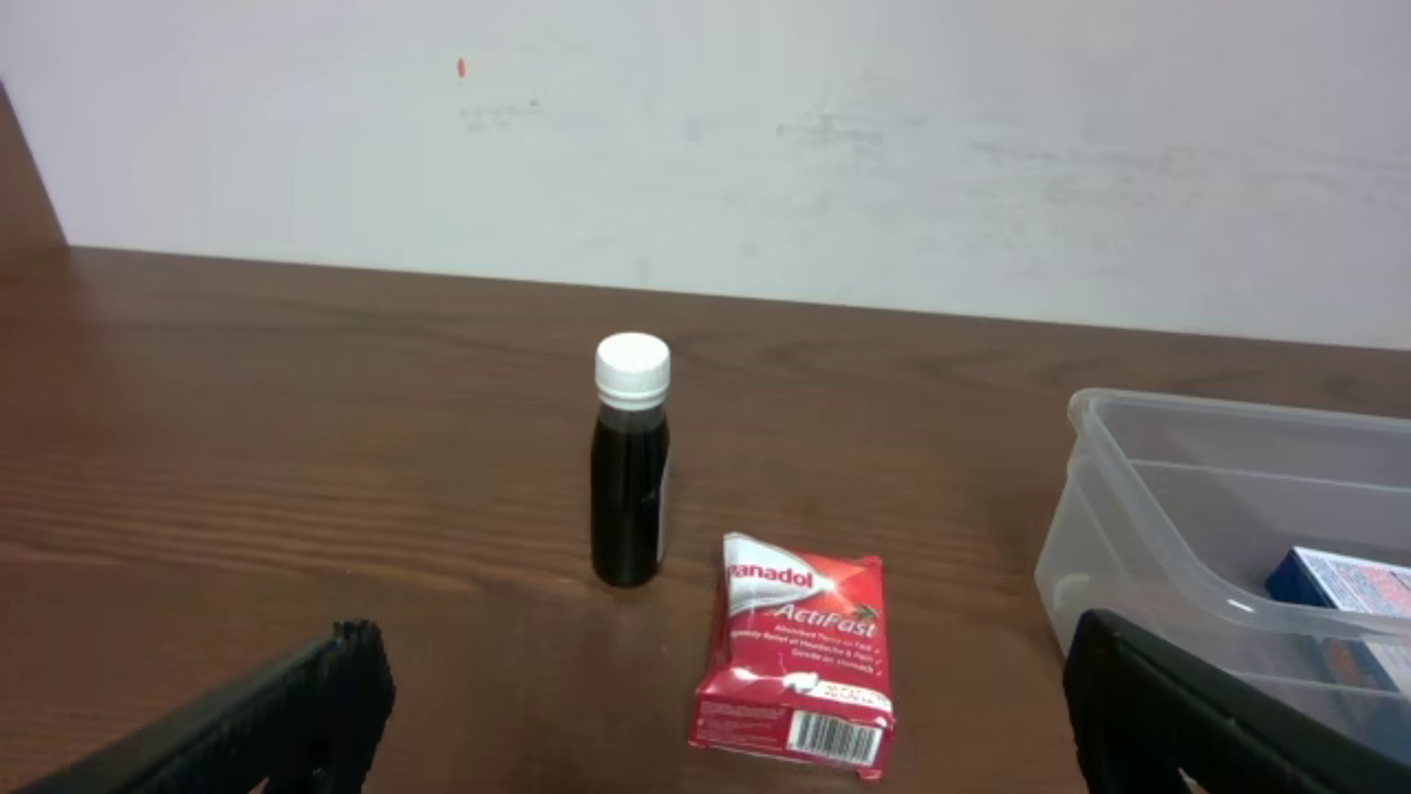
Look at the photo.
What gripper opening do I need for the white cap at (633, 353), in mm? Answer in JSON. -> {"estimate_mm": 28}
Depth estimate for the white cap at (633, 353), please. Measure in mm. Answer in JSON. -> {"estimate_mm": 281}
